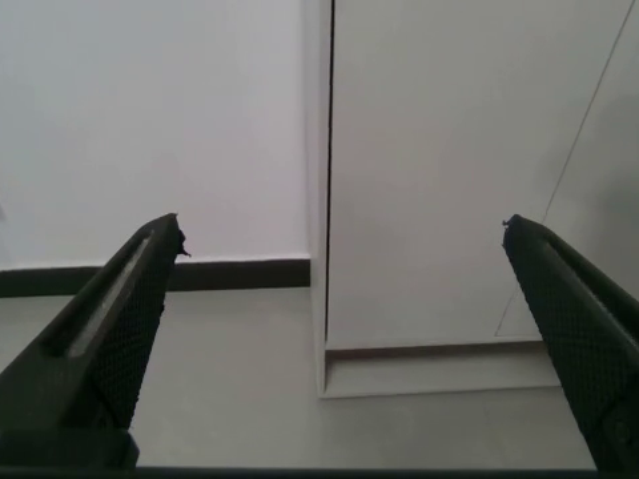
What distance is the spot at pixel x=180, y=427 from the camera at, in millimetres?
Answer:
594 mm
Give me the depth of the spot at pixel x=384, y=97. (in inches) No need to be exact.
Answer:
14 in
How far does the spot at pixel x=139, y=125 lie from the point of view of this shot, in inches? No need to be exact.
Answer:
23 in
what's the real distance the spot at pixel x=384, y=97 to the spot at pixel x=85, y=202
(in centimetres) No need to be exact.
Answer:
52 cm
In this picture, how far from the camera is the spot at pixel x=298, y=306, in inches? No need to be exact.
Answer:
29 in
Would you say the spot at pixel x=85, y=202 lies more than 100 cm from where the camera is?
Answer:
No
